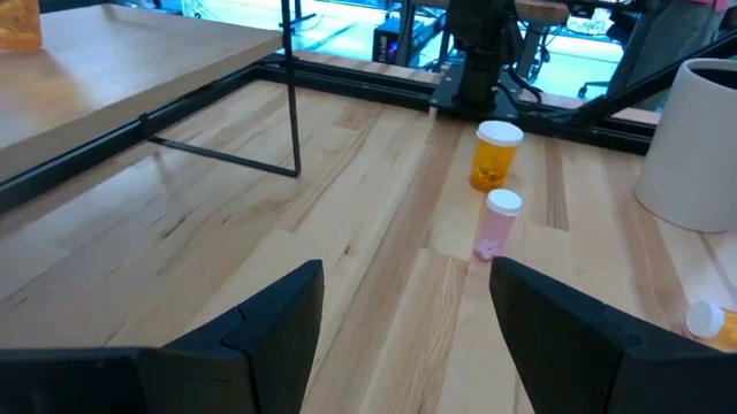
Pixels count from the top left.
If you number the objects in this photo along a horizontal line so that the orange bottle at (29, 39) gets a smaller number than the small pink bottle at (502, 199), do you start counting from the right or left?
Left.
If a hook dragged the orange bottle at (29, 39) horizontally until it reached the nearer side edge of the picture, would it move right or left?
Left.
A person stands in front of the camera, facing it. Which of their hands, left or right, is nearer to the white pot at (686, 182)?
Left.
The white cap at (498, 132) would linger in the frame longest under a pan in which direction, left or right?
Right.
As the camera sees it, are both 'the gripper isn't left of the small pink bottle at (502, 199)' and 'the small pink bottle at (502, 199) isn't right of the gripper' true?
No.
With y pointing up, when moving the mouse from the small pink bottle at (502, 199) to the orange bottle at (29, 39), is the vertical offset negative or positive?
Positive.
